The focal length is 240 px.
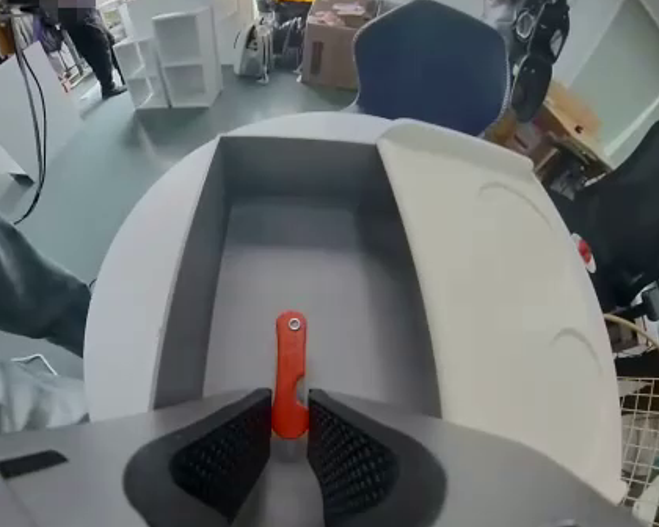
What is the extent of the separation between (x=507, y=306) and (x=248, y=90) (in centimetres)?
197.5

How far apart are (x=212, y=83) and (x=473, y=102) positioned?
155.3 centimetres

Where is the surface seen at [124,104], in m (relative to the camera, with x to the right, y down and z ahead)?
(-1.464, -1.231, 1.180)

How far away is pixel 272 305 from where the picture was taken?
14.1 centimetres

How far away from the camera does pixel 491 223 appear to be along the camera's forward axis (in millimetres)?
123

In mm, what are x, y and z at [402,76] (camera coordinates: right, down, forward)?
(223, -532, 579)

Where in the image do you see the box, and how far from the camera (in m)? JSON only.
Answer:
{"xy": [187, 272], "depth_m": 0.094}

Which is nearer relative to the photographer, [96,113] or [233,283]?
[233,283]

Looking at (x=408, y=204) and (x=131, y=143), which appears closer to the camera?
(x=408, y=204)

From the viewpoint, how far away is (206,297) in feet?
0.395

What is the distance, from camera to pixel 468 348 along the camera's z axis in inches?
3.47

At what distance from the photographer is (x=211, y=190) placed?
4.81 inches

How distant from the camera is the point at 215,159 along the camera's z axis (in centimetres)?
12.6

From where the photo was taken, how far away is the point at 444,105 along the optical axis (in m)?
0.576

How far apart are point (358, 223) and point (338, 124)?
0.514 ft

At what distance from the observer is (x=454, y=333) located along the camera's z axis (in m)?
0.090

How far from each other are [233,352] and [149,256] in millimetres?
91

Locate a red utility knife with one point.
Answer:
(287, 372)

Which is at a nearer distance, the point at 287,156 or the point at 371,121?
the point at 287,156
